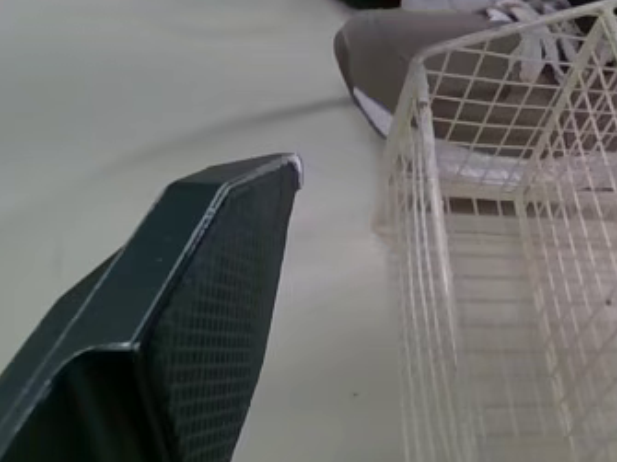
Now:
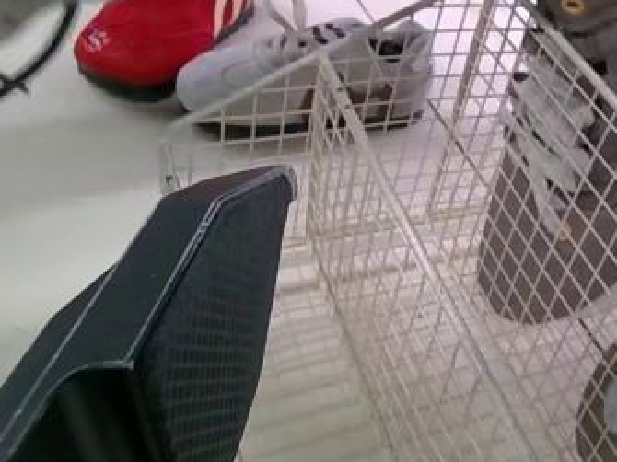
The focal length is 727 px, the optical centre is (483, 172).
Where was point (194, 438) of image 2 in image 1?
on the gripper
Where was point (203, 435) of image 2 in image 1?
on the gripper
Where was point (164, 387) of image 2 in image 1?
on the gripper
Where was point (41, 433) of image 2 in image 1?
on the gripper
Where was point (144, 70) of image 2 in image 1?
out of view
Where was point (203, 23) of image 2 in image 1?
out of view
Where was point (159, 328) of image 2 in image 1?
on the gripper
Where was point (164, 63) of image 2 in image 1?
out of view
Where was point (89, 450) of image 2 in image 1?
on the gripper
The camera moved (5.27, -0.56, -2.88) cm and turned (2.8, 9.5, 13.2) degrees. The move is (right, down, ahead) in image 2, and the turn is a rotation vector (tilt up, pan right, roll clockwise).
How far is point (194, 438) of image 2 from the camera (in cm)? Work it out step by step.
In image 1: it moves with the camera, so can't triangulate
Depth by eye ≈ 6.9 cm
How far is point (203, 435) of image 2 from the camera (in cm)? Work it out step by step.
In image 1: it moves with the camera, so can't triangulate
Depth by eye ≈ 7.0 cm
